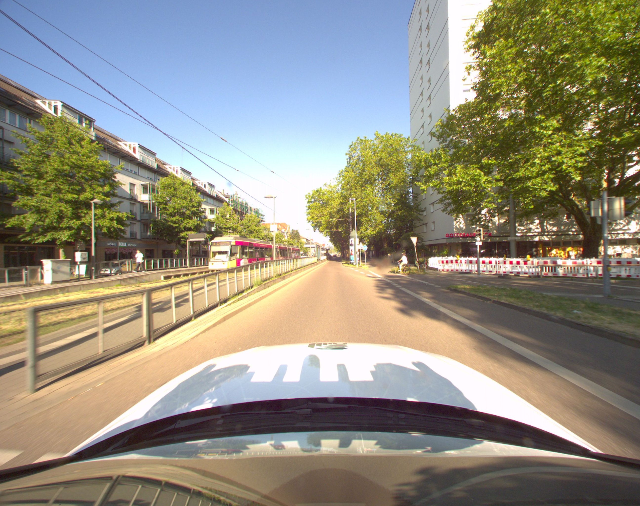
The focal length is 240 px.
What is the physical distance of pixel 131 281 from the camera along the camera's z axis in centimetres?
1386

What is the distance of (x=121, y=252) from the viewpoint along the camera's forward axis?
31655 mm

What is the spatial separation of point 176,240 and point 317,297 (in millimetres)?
32718

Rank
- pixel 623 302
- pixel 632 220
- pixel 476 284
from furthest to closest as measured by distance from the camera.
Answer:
pixel 632 220
pixel 476 284
pixel 623 302

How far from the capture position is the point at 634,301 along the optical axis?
23.4ft

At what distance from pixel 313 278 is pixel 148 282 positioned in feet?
34.6

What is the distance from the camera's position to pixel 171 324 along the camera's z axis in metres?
5.41

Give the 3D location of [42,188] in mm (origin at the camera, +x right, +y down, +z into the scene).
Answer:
(-23198, -5126, 19663)

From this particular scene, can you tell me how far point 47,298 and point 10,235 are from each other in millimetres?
19905

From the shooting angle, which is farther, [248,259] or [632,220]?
[632,220]

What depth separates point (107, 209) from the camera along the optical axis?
2184cm

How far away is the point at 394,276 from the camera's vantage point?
714 inches

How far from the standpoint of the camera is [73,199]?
19002mm

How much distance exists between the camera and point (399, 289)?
1115cm

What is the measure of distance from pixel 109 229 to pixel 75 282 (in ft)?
33.7

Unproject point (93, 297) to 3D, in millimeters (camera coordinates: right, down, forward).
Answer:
(-9595, 1893, 9960)

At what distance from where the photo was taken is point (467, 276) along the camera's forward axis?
16964mm

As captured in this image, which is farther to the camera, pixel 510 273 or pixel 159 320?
pixel 510 273

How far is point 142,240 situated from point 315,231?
43877mm

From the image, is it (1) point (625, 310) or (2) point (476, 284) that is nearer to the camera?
(1) point (625, 310)

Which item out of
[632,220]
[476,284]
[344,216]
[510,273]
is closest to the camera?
[476,284]

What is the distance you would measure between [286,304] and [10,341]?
5.90 metres

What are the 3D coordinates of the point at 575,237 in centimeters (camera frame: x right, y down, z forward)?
(2878, -164, 2742)
